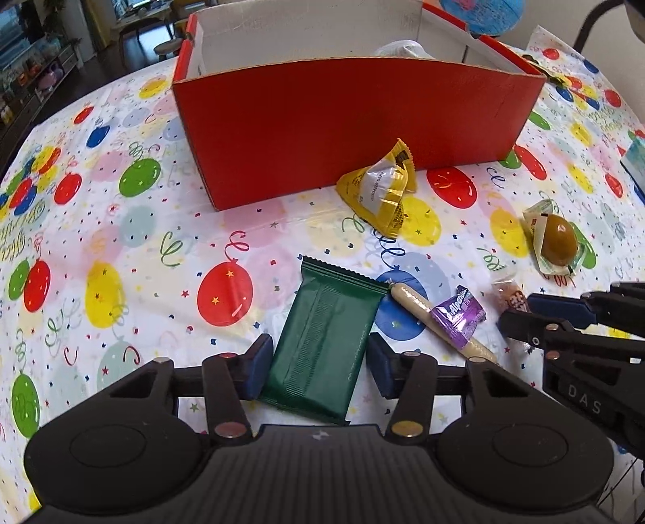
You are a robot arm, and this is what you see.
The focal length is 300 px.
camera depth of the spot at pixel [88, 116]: 30.0cm
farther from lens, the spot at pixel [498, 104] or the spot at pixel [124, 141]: the spot at pixel [124, 141]
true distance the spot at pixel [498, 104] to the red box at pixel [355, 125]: 11.9cm
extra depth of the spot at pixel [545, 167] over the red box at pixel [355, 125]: 8.2cm
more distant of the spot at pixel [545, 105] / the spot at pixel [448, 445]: the spot at pixel [545, 105]
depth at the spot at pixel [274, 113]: 15.0cm
